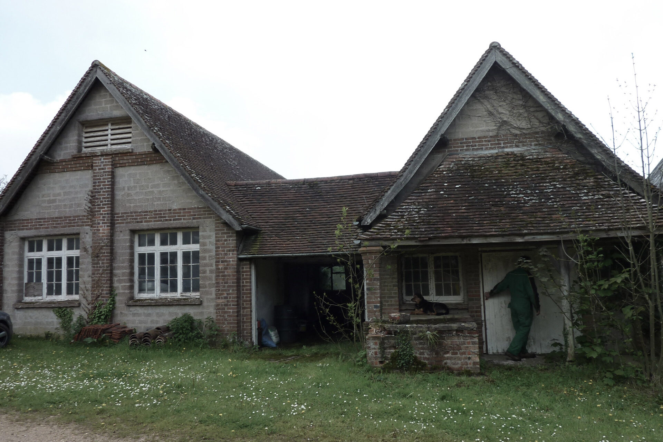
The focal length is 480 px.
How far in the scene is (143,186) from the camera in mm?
12320

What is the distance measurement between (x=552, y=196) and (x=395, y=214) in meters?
3.03

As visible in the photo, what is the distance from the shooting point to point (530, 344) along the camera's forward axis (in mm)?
9750

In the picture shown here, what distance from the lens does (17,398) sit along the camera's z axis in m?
7.24

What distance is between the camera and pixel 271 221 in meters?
12.6

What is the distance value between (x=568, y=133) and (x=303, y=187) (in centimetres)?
707

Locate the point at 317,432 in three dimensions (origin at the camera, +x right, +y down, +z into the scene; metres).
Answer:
(-0.16, 2.48, 5.57)

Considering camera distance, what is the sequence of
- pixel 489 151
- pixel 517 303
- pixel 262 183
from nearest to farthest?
pixel 517 303
pixel 489 151
pixel 262 183

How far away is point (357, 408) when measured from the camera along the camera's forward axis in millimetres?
6402

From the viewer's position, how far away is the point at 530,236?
8438 millimetres

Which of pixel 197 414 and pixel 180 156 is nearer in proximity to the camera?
pixel 197 414

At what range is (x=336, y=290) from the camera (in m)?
16.3

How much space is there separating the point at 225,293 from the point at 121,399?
448 cm

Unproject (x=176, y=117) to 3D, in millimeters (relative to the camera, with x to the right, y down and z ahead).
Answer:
(-4935, -3301, 15156)

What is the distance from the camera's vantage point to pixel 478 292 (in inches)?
395

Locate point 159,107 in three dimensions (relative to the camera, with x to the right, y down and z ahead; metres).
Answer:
(-5.22, -3.46, 14.42)

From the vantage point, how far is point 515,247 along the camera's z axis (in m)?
9.91

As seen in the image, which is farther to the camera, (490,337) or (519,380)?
(490,337)

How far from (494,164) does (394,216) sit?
8.98 feet

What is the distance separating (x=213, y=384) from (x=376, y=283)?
3552 mm

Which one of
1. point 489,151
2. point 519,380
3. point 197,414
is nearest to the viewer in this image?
point 197,414

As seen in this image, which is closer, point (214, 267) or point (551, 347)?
point (551, 347)

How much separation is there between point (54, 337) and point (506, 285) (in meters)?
11.1
